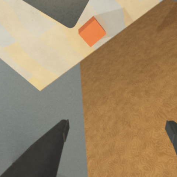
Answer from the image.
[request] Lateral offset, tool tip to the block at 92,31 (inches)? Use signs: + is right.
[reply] -1.4
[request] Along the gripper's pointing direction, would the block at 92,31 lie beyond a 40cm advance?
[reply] no
